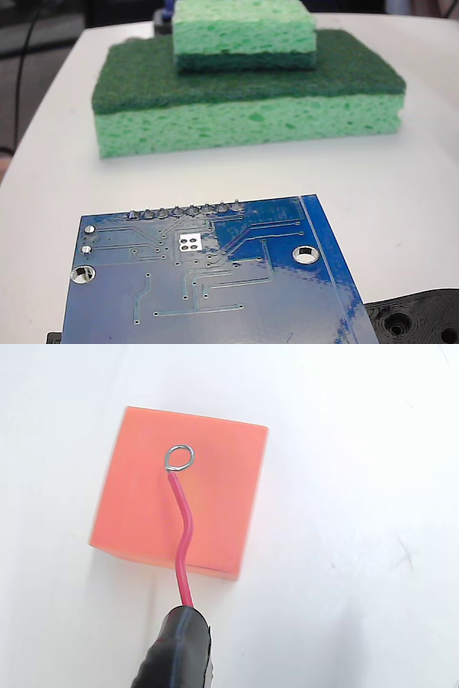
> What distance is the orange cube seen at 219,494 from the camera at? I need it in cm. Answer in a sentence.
The orange cube seen at 219,494 is at a depth of 15 centimeters.
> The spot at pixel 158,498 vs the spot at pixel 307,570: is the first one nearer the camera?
yes
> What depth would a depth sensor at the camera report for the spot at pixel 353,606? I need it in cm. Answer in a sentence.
The spot at pixel 353,606 lies at roughly 19 centimeters from the camera.
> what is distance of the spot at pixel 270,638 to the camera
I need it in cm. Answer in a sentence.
Seen from the camera, the spot at pixel 270,638 lies at a depth of 19 centimeters.
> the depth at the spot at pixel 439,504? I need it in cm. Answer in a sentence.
Looking through the camera, the spot at pixel 439,504 is about 20 centimeters away.
